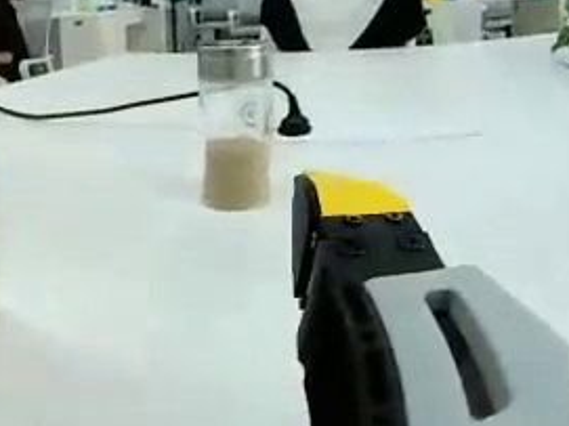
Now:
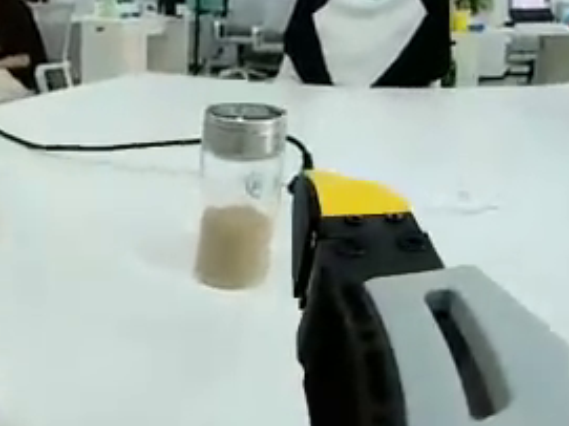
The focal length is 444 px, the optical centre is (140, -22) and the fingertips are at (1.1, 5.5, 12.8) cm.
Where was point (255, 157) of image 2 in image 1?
[246, 80]
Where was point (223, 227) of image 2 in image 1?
[223, 155]
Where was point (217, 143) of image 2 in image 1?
[209, 71]
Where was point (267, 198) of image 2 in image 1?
[261, 126]
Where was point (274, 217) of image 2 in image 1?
[269, 145]
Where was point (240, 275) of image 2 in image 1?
[242, 199]
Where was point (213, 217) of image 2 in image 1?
[212, 147]
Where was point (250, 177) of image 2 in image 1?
[244, 108]
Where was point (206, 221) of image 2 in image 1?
[207, 153]
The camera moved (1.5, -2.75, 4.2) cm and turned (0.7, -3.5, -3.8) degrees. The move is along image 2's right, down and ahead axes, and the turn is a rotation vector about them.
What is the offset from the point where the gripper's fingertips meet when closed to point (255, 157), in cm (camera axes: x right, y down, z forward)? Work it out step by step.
Match in image 1: (246, 80)
Lens distortion: too large to triangulate
Depth: about 24.2 cm
Right of the camera: about 6.9 cm
Down from the camera: about 10.7 cm
Offset = (right, down, depth) - fingertips = (6.9, 10.7, 24.2) - (1.1, 5.5, 12.8) = (5.8, 5.2, 11.4) cm
Would the fingertips close on that exact spot? no
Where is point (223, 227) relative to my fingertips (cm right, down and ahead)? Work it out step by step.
Match in image 1: (223, 155)
Lens distortion: too large to triangulate
Depth: about 24.4 cm
Right of the camera: about 5.2 cm
Down from the camera: about 15.7 cm
Offset = (right, down, depth) - fingertips = (5.2, 15.7, 24.4) - (1.1, 5.5, 12.8) = (4.1, 10.2, 11.6) cm
Would the fingertips close on that exact spot? no
